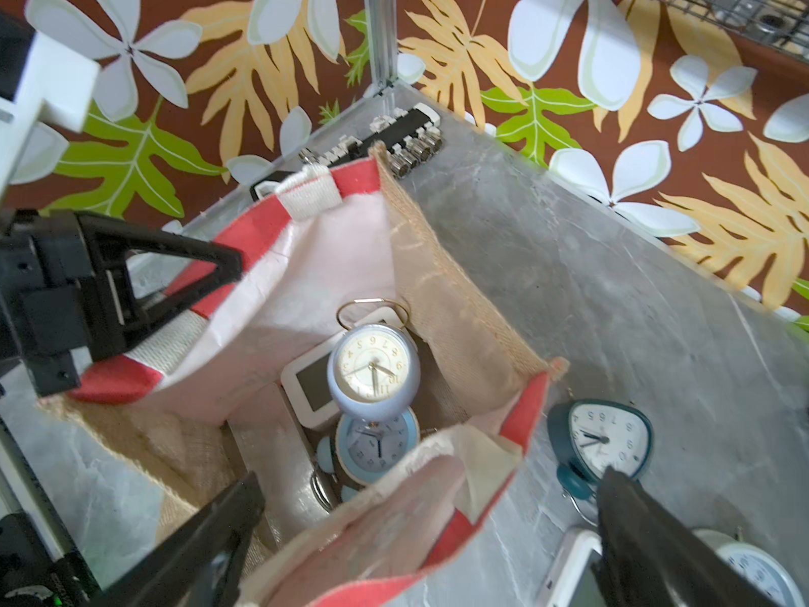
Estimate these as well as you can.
Operator: What left-right shift would put the TCP in line with the blue clock at column 376, row 446?
Robot: Left: 4.4 cm
Operator: Relative to where the hand is now, is the teal clock at column 602, row 439 left or right?
Robot: Right
Operator: How much do the fingers need to go left or right to get in line with the white clock at column 308, row 386?
Robot: Left: 11.9 cm
Operator: Is the cream-faced clock at column 372, row 368 located at the right of the gripper, in this picture?
Robot: No
Operator: Estimate the distance between the camera and the white clock at column 308, row 386.
Robot: Around 35.3 cm
